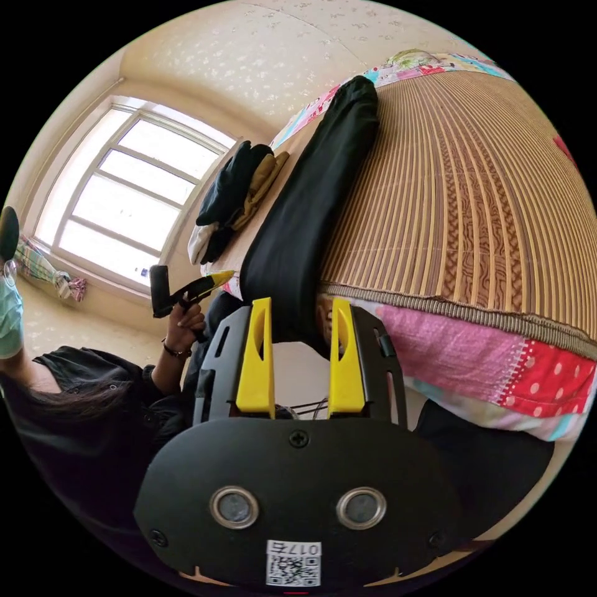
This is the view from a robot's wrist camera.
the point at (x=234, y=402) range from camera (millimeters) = 60
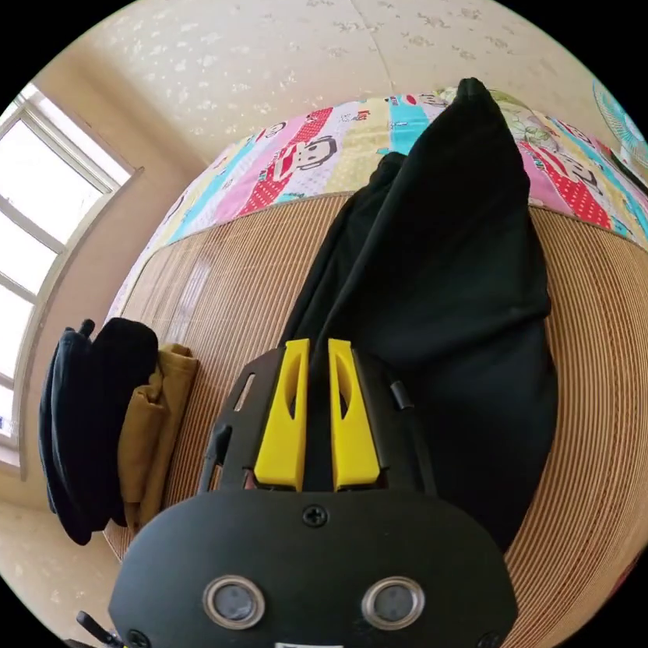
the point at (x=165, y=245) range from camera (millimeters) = 476
